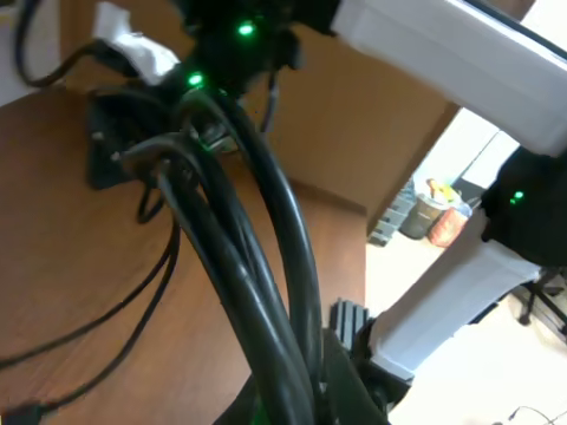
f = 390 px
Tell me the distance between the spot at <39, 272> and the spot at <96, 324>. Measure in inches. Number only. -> 4.6
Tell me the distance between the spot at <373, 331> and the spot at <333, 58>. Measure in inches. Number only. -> 22.5
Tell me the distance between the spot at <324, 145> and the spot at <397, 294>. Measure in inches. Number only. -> 53.9
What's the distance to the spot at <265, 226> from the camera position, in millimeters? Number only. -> 785
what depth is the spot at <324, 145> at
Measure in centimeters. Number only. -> 89.3
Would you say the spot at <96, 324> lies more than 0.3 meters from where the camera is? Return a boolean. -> true
